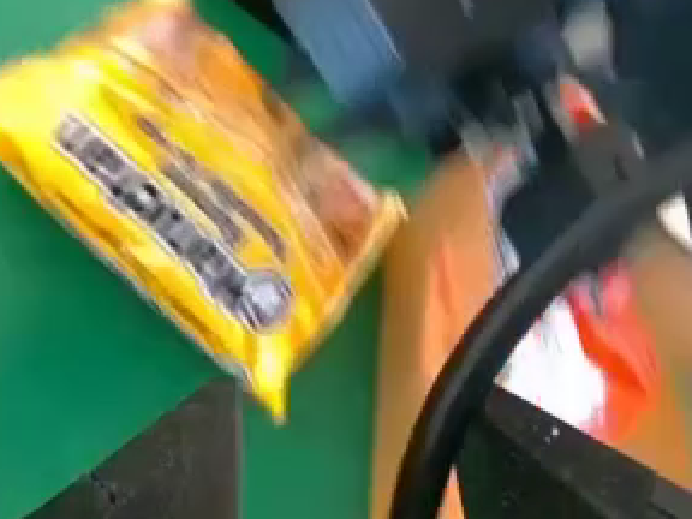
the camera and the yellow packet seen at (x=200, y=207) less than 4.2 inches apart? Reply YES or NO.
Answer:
NO
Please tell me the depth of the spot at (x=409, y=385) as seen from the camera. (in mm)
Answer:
about 303 millimetres
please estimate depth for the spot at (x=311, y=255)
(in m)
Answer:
about 0.269 metres
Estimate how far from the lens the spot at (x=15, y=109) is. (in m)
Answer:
about 0.220 metres
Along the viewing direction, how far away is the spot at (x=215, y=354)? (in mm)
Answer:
about 244 millimetres
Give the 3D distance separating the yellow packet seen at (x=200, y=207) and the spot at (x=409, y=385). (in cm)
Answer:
about 11.2 centimetres
